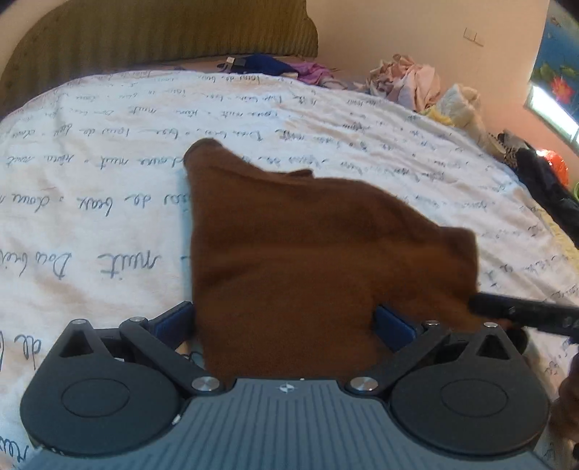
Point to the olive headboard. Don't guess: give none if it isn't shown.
163,33
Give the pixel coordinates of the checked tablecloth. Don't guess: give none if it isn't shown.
none
